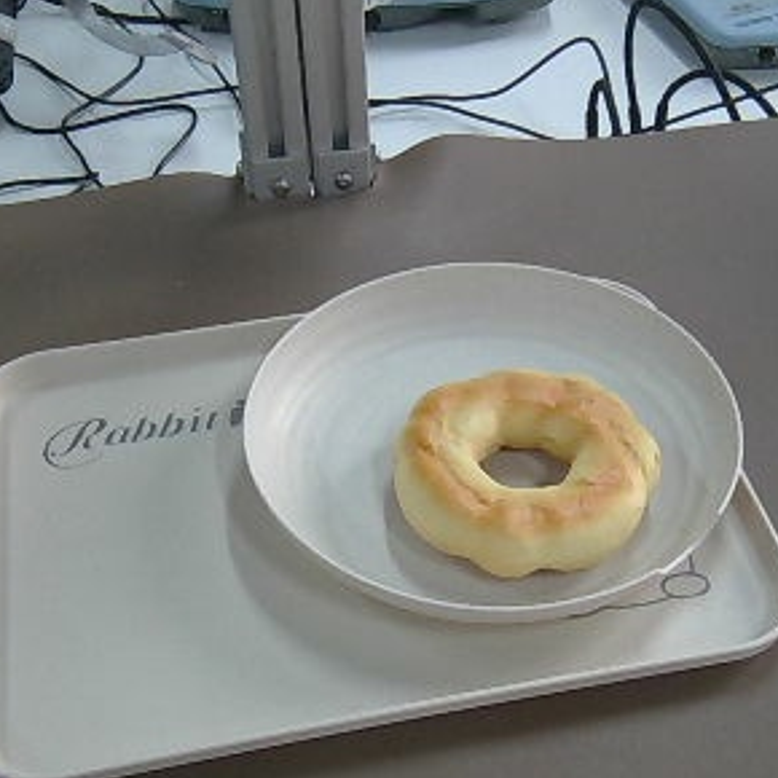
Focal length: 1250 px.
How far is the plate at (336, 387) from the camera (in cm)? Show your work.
Physical size ≈ 19.6 cm
Opposite edges: (245, 442), (741, 442)
Size in pixels = 741 − 245 = 496 px
Distance from the camera = focal length × physical size / size in pixels = 1250 × 19.6 / 496 = 49.4 cm
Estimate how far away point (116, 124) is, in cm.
89.1
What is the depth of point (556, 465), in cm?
50.5
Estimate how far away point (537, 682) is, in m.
0.437
